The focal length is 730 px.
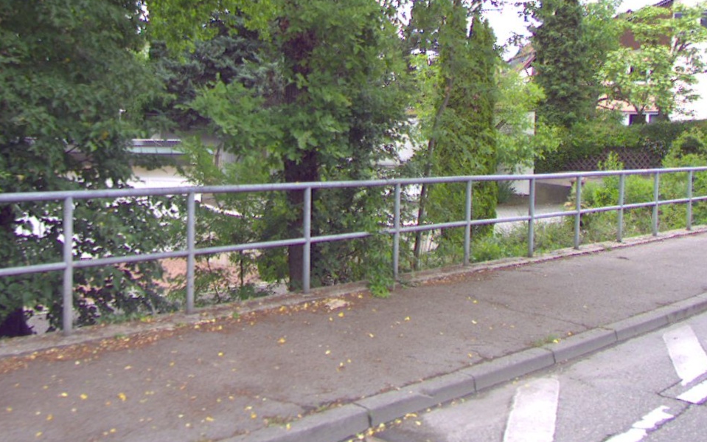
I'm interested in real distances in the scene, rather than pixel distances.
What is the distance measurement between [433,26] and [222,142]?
118 inches

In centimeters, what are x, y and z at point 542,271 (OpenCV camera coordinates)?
(197, 49, 851)

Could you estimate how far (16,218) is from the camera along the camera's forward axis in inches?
219

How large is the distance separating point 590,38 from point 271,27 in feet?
102

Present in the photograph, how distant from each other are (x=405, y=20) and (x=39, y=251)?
408 centimetres

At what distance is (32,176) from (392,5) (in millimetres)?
3882

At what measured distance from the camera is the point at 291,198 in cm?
727

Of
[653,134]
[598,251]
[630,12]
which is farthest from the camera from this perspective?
[630,12]

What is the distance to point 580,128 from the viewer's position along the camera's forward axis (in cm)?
3218

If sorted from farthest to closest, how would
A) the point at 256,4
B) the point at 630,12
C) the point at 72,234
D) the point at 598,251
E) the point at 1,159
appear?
the point at 630,12
the point at 256,4
the point at 598,251
the point at 72,234
the point at 1,159

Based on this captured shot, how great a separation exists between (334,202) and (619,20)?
3168 cm

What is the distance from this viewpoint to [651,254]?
10.2m

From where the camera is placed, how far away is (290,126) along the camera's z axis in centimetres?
701

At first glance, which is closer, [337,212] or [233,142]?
[233,142]

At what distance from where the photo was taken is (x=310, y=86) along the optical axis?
23.1ft

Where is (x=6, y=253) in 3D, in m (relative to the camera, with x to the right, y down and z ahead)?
(-2.62, 0.26, 5.23)

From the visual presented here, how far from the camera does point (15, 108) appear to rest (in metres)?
5.35

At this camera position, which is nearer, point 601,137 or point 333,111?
point 333,111

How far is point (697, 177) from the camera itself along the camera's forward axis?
16097 millimetres

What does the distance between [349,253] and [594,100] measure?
3236 cm

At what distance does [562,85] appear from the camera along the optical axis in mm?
32217

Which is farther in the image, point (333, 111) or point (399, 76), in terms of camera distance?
point (399, 76)

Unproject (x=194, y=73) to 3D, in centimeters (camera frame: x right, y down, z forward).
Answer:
(-609, -544, 2731)
